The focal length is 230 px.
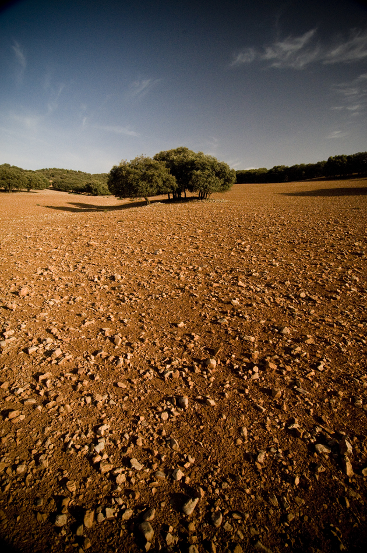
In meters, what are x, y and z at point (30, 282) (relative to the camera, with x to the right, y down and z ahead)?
(-4.64, 0.18, 6.98)

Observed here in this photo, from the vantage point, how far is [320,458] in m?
2.73

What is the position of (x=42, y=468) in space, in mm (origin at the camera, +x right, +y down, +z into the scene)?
(-1572, 2136, 2572)

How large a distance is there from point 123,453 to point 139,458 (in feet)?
0.66

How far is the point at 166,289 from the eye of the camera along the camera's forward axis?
6.71 meters

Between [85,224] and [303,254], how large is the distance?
12835 millimetres

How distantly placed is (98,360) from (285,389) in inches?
125

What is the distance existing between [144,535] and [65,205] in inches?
1766

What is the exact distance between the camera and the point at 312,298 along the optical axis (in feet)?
20.0

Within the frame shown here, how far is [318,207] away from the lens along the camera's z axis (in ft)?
69.1

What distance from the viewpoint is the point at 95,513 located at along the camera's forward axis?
2244mm

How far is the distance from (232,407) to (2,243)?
1277cm

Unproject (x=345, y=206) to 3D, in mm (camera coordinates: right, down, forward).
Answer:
(14493, -6241, 20719)

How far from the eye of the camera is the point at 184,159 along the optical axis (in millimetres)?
39156

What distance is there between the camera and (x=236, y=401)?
3438 millimetres

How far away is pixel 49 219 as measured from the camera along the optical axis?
18.7 meters

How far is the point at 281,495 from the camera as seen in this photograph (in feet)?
7.89

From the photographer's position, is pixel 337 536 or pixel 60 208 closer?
pixel 337 536

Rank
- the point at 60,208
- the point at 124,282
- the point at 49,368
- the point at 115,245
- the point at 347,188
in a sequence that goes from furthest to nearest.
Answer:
1. the point at 347,188
2. the point at 60,208
3. the point at 115,245
4. the point at 124,282
5. the point at 49,368

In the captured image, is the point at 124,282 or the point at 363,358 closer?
the point at 363,358

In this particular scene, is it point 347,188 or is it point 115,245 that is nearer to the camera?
point 115,245

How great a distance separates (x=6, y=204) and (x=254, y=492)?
4360 centimetres

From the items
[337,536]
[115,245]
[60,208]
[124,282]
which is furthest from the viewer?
[60,208]
